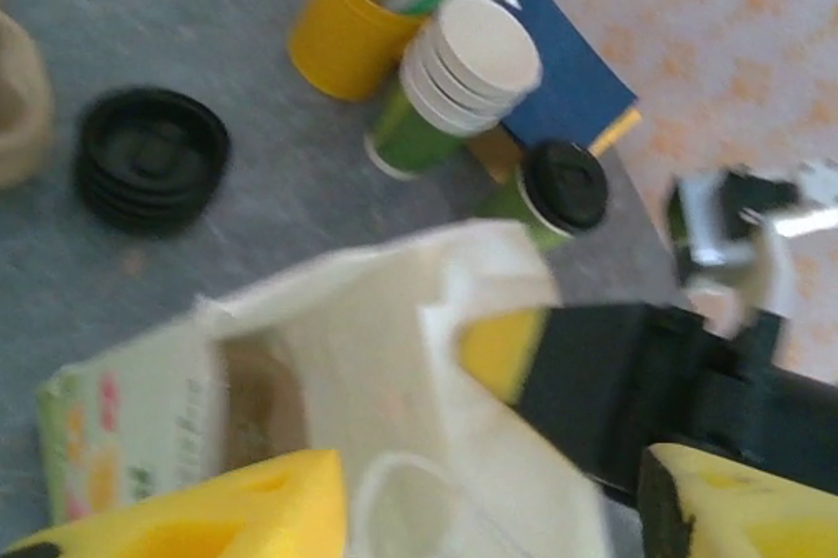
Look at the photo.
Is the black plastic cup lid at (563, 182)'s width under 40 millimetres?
No

